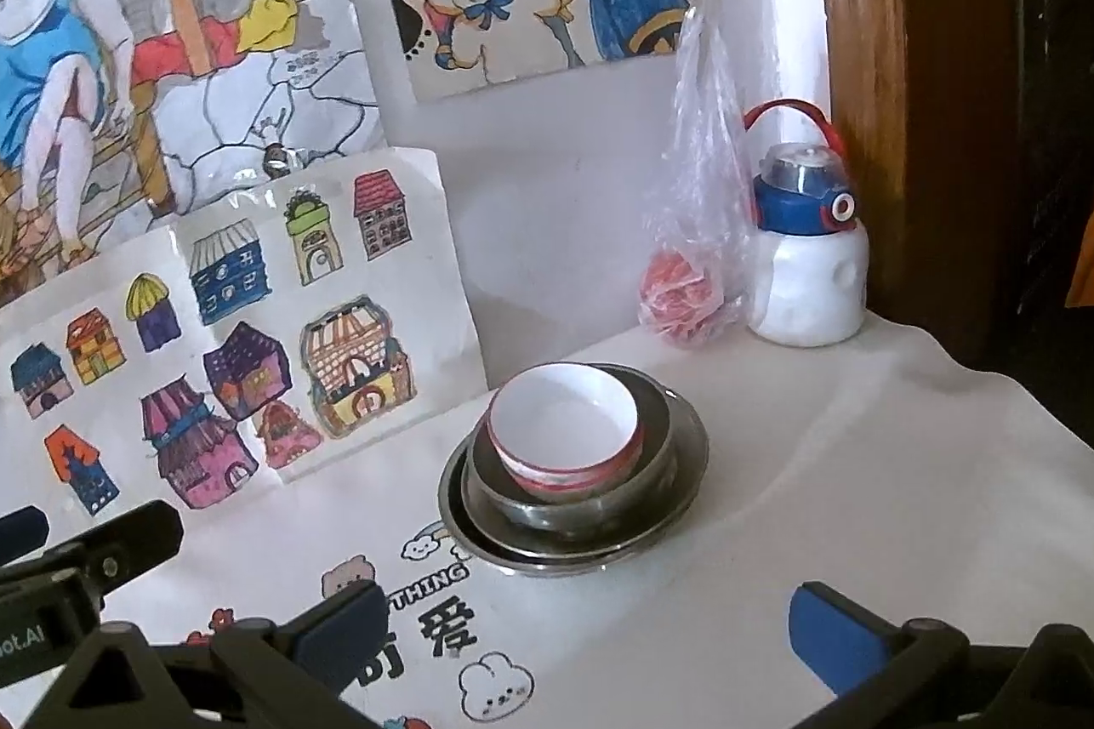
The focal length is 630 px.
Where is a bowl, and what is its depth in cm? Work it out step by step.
Location: (564, 429)
Edge pixels: (498, 453), (636, 407)
Size in the image = √((636 − 498)² + (453 − 407)²) = 145 px
Real size ≈ 8.6 cm
Depth = focal length × real size / size in the image = 630 × 8.6 / 145 = 37.4 cm
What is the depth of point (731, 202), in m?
0.416
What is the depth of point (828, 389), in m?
0.456
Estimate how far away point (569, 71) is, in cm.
42.4
